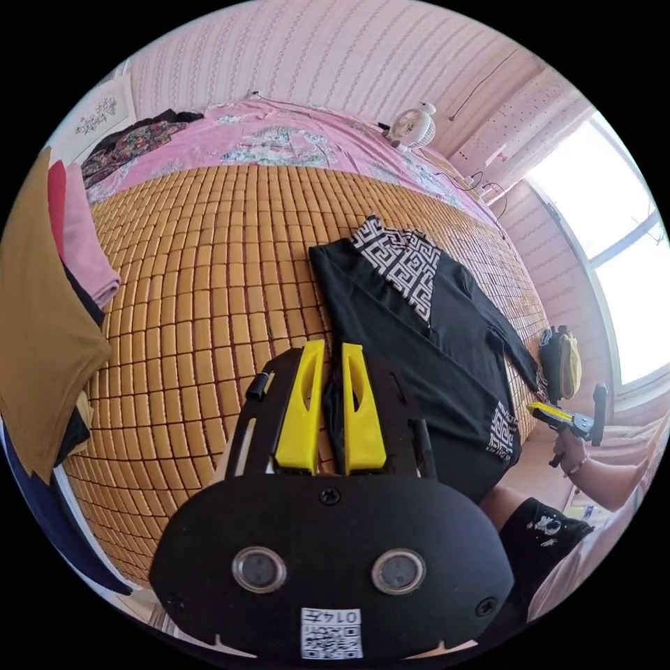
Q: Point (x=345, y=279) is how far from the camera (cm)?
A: 27.3 cm
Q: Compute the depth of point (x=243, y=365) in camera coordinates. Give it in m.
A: 0.205 m
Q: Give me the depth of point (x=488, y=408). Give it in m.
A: 0.299 m
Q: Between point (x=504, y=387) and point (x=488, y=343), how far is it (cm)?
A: 11.3 cm
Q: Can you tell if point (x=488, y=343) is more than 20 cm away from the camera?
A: Yes
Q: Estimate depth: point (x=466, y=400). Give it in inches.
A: 11.3 in
